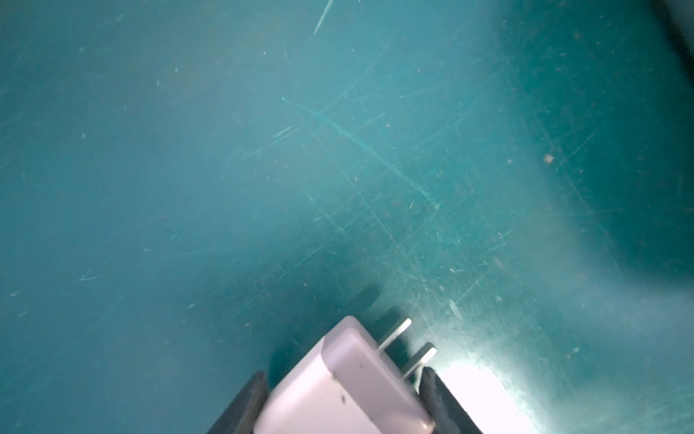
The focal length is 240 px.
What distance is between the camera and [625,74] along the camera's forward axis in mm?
104

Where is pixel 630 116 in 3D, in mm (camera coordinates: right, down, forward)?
(122, -46, 103)

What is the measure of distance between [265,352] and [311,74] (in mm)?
111

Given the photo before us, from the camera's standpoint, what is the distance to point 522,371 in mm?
97

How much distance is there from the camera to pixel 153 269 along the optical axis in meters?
0.101

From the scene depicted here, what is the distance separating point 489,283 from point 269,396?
91 millimetres

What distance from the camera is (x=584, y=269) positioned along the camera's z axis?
9.9 cm

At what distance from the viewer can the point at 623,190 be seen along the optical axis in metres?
0.101

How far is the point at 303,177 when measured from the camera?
10.3 cm

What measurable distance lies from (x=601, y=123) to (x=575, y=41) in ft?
0.116

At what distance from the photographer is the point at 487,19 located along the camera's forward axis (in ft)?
0.346

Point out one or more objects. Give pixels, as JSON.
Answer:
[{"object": "pink plug", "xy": [338, 391]}]

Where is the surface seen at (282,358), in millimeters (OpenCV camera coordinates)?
(-24, 48, 98)

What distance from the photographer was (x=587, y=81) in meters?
0.104

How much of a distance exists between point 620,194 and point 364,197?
4.20 inches
